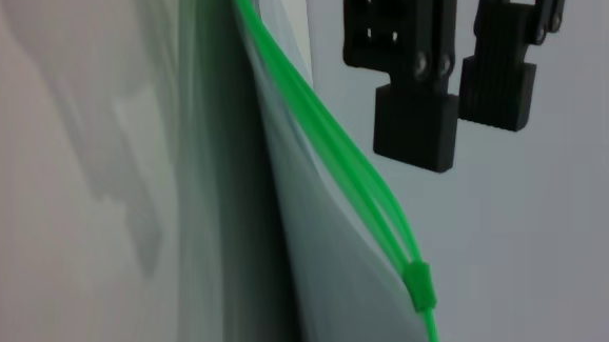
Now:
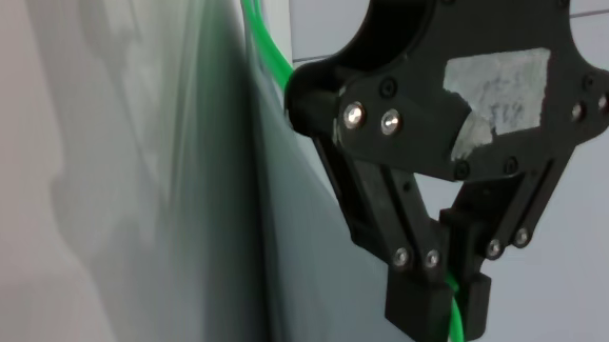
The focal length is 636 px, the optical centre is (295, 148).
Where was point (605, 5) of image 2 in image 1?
out of view
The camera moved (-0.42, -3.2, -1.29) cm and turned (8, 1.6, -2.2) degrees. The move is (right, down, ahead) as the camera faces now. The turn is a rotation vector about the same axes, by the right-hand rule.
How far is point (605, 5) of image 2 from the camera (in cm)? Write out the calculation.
Same point in image 1: out of view, so can't triangulate
Depth ≈ 48.7 cm
